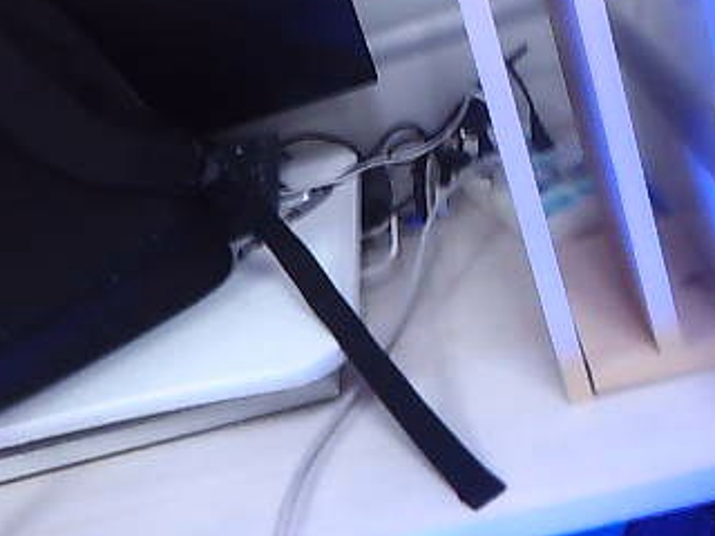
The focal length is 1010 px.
Prompt: how far away is the desk @ (237,505) from the camera in this shot
Answer in a sentence.
Response: That's 73.1 cm.

Prompt: The spot at pixel (296,217) — depth? Answer in a sentence.
Response: It's roughly 101.4 cm from the lens.

Prompt: For the spot at pixel (407,137) and the spot at pixel (441,420), which is farther from the camera? Tell me briefly.
Response: the spot at pixel (407,137)

Prompt: Looking at this photo, what's the depth of the spot at pixel (56,300)? Answer in a sentence.
Response: The camera is 82.2 cm from the spot at pixel (56,300).

Prompt: Tell me: the spot at pixel (175,106) or the spot at pixel (202,231), which is nearer the camera? Answer in a sentence.
Response: The closer one is the spot at pixel (202,231).

Prompt: For the log: distance between the desk @ (237,505) and the spot at pixel (461,358)? Answer in a sentence.
Response: It's about 20.7 cm.

Prompt: Compute the depth of the spot at pixel (461,358) in camera coordinates. Answer in a sentence.
Response: It's 81.0 cm away.

